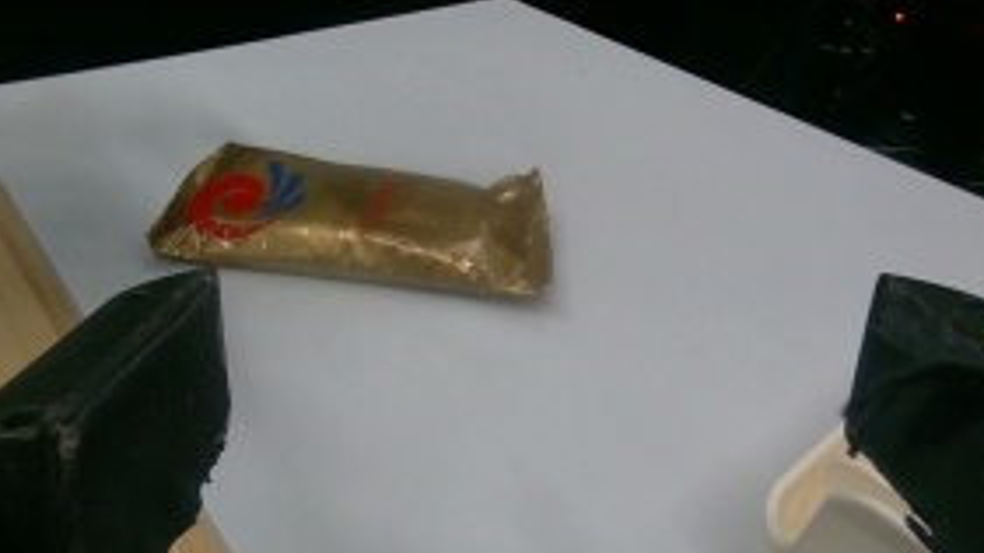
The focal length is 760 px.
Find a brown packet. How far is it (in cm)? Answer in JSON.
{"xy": [274, 211], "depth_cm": 37.6}
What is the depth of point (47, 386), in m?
0.07
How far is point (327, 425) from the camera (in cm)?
30.0
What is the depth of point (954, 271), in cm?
41.8
